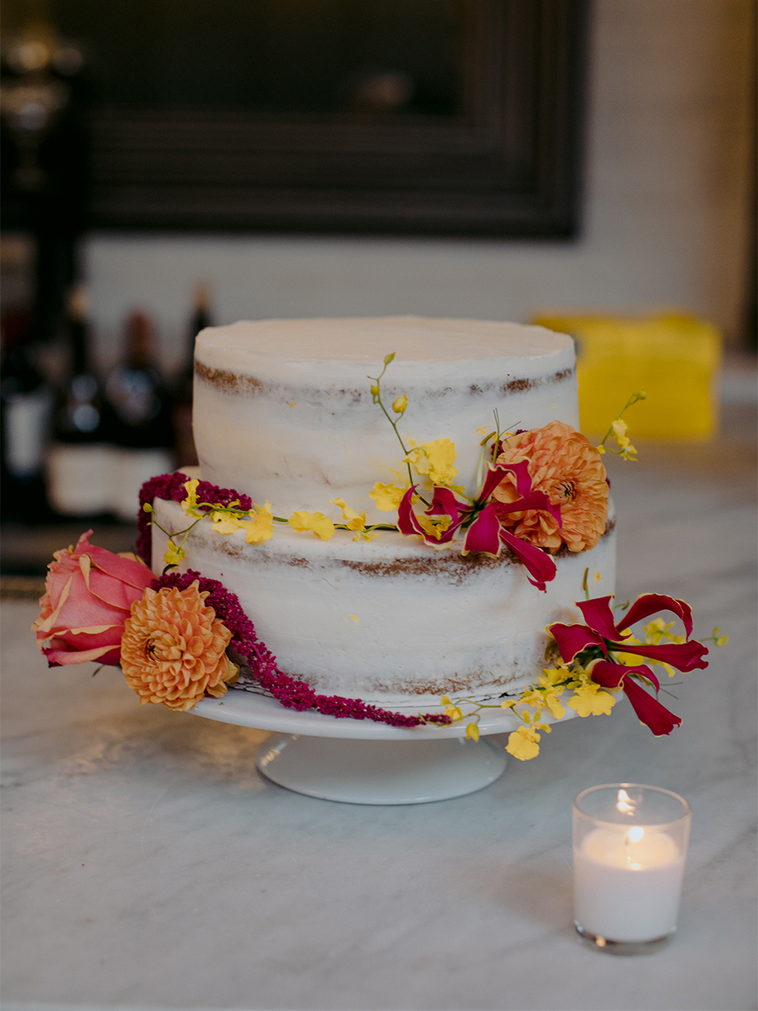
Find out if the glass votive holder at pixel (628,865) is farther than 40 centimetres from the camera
Yes
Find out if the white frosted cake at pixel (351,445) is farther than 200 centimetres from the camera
No
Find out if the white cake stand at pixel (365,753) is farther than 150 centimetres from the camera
No
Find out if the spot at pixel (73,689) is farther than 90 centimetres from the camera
Yes
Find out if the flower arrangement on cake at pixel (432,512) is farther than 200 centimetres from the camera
No
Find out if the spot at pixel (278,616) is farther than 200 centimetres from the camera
No
